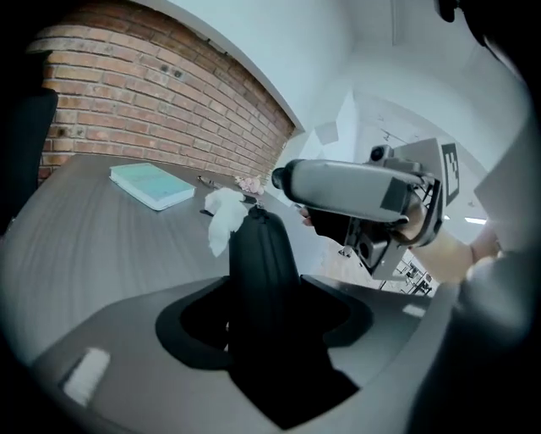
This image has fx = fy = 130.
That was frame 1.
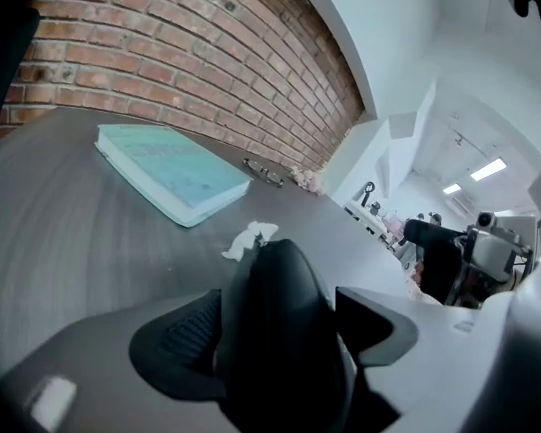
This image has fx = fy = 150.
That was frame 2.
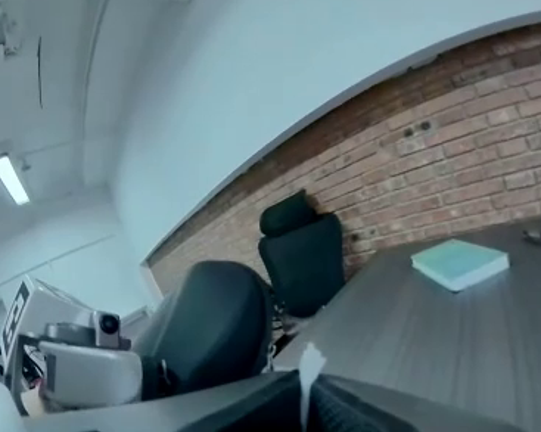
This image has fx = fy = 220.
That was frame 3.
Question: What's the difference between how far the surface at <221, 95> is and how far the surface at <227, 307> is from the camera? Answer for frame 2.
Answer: 31.1 cm, approximately.

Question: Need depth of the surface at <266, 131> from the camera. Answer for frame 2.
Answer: Depth: 63.9 cm.

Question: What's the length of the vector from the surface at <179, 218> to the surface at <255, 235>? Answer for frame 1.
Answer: 27.3 cm

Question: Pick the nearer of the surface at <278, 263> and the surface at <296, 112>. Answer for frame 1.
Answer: Should be the surface at <278, 263>.

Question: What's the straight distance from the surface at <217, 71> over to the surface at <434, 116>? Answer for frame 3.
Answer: They're about 113.7 cm apart.

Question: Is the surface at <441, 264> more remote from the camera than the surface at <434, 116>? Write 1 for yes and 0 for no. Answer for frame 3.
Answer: 0

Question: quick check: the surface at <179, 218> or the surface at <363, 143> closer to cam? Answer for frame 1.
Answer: It looks like the surface at <179, 218> is nearer.

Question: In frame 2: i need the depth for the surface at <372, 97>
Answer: I'd say 64.4 cm.

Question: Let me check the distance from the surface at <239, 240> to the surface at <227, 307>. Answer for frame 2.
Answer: ~8.6 cm

